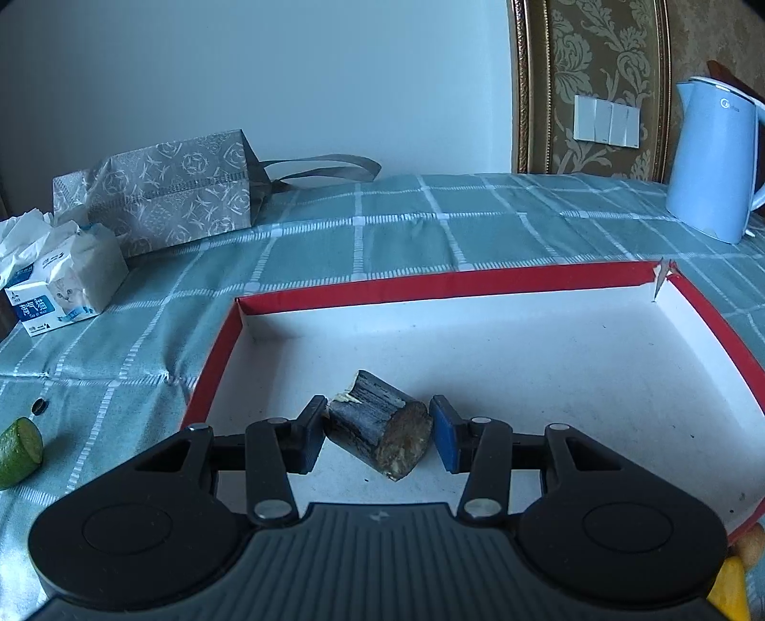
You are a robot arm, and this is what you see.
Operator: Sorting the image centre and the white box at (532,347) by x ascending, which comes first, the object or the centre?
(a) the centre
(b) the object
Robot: a
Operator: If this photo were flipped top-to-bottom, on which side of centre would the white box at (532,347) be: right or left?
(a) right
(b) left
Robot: a
